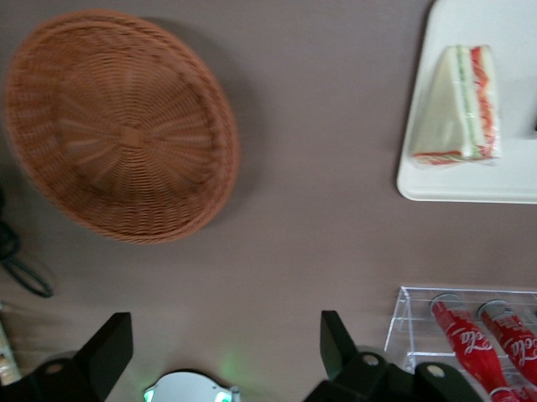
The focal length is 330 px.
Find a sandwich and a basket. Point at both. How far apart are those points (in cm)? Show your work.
Sandwich: at (457, 104), depth ≈ 35.8 cm
Basket: at (122, 126), depth ≈ 43.7 cm
Difference in the image plane ≈ 40.7 cm
Depth difference = 43.7 - 35.8 = 7.9 cm
Distance = sqrt(difference in the image plane^2 + depth difference^2) = sqrt(40.7^2 + 7.9^2) = 41.5 cm
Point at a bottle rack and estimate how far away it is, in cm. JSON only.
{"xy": [470, 336], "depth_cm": 47.6}
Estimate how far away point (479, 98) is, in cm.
35.5
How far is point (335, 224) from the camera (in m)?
0.509
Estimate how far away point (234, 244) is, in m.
0.533
